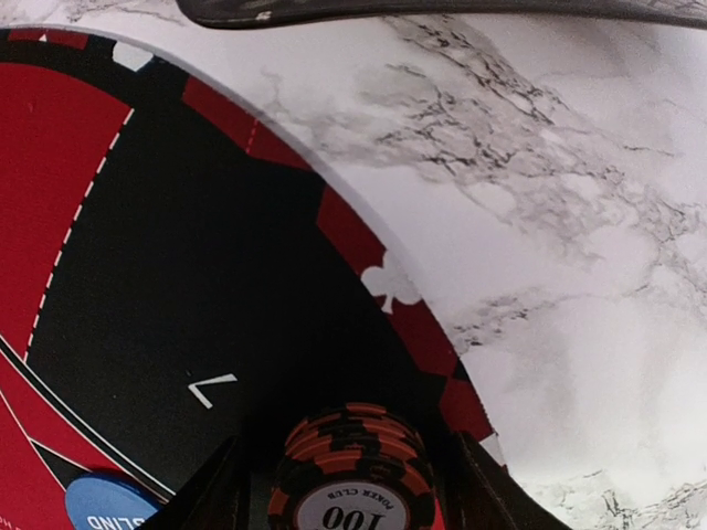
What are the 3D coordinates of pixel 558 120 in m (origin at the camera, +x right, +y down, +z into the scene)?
(0.061, -0.040, 0.092)

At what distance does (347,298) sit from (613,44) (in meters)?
0.121

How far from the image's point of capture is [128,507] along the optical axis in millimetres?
92

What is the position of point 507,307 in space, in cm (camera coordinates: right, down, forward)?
(4.4, 1.2, 9.6)

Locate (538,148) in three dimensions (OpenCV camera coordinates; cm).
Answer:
(5.4, -3.1, 9.3)

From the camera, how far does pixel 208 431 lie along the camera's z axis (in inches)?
3.69

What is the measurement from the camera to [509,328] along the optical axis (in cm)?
9.6

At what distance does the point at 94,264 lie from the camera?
90 millimetres

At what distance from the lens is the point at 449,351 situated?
94 mm

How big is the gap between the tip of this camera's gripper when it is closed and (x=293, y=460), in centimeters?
2.1

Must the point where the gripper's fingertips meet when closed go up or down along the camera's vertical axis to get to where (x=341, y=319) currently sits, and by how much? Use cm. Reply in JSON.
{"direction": "up", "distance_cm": 3.8}

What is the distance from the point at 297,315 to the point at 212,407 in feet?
0.116

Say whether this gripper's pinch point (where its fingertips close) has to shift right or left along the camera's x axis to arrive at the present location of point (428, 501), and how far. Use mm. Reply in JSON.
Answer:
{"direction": "right", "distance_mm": 18}

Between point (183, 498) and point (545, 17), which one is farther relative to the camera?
point (545, 17)

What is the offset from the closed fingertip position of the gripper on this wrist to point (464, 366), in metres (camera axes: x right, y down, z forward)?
(0.031, -0.024, 0.003)

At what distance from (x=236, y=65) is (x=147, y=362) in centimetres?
8.3

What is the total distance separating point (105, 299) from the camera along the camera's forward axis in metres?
0.091

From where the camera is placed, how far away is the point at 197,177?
0.089m

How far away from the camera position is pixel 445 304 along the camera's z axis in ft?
0.311

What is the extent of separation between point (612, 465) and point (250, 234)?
0.479 feet

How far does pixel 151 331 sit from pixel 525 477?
12.1 cm

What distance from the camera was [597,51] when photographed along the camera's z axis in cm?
9.1

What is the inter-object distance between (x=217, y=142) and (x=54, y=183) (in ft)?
0.175

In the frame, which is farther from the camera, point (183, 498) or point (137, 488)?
point (137, 488)
